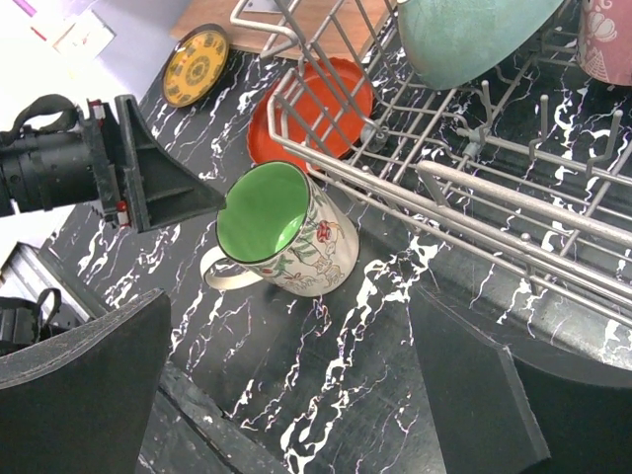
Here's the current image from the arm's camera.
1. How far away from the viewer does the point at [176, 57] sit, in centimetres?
73.3 cm from the camera.
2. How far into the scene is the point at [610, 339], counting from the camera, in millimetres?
323 mm.
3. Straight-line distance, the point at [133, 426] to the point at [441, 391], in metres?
Estimated: 0.085 m.
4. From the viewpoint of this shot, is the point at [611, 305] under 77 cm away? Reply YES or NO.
YES.
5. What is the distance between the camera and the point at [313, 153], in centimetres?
That's 31.4 cm.
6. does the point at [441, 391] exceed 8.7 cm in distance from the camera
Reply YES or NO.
YES.
